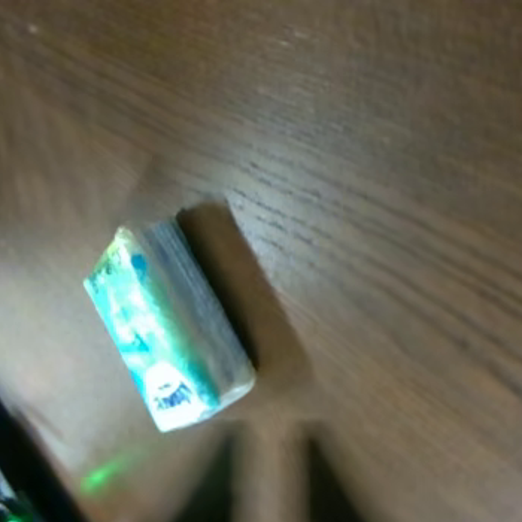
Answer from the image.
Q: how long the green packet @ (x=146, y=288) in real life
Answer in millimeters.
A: about 77 millimeters
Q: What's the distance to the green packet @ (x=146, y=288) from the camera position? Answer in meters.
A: about 0.178 meters
